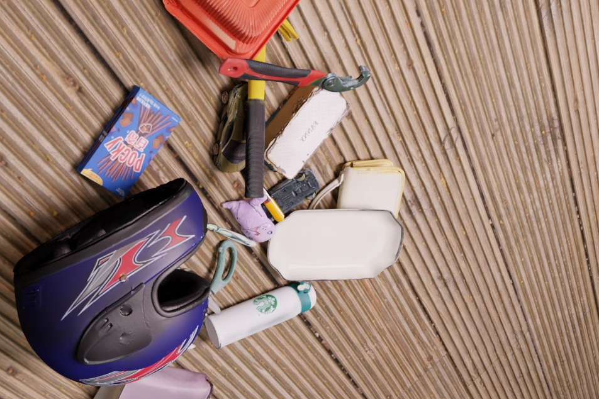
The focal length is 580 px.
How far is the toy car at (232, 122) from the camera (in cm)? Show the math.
Endpoints: (233, 86), (230, 172)
True size ≈ 14.3 cm
Size in the image = √((233 - 230)² + (172 - 86)²) = 86 px
Distance = focal length · true size / size in the image = 580 · 14.3 / 86 = 96.4 cm
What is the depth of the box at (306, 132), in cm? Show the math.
Endpoints: (338, 93), (273, 170)
True size ≈ 17.3 cm
Size in the image = √((338 - 273)² + (170 - 93)²) = 101 px
Distance = focal length · true size / size in the image = 580 · 17.3 / 101 = 99.3 cm
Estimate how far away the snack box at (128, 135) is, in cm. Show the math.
Endpoints: (158, 101), (99, 185)
True size ≈ 15.6 cm
Size in the image = √((158 - 99)² + (185 - 101)²) = 103 px
Distance = focal length · true size / size in the image = 580 · 15.6 / 103 = 87.8 cm
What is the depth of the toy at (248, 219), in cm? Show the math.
Endpoints: (221, 204), (272, 236)
True size ≈ 10.8 cm
Size in the image = √((272 - 221)² + (236 - 204)²) = 60 px
Distance = focal length · true size / size in the image = 580 · 10.8 / 60 = 104.4 cm
